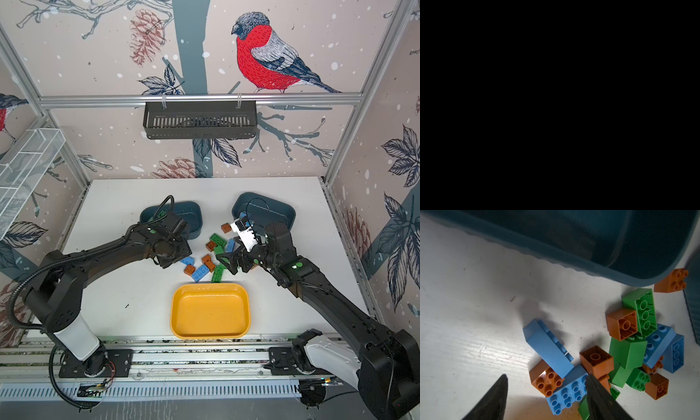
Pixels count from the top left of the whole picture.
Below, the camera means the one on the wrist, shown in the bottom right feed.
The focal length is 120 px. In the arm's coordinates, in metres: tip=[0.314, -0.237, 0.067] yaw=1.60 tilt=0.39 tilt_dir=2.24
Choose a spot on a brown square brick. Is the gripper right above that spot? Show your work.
Brown square brick: at (547, 381)
Going straight down, the gripper lands at: (530, 343)
Gap right in the image ≈ 0.016 m
Gap up in the image ≈ -0.041 m
Image right, in the arm's axes = (cos(yaw), sin(yaw)) = (cos(1.60), sin(1.60)) = (-0.029, 1.000)
Image up, in the arm's axes = (-sin(yaw), cos(yaw)) = (-1.000, -0.029)
Move = gap right × image right + gap up × image up = 0.016 × (-0.029, 1.000) + (-0.041) × (-1.000, -0.029) = (0.041, 0.017) m
New position = tip + move = (0.314, -0.237) + (0.041, 0.017) = (0.355, -0.220) m
Length of the move = √(0.041² + 0.017²) = 0.044 m
Lined up (within 0.02 m)? 0.044 ≥ 0.02, so no
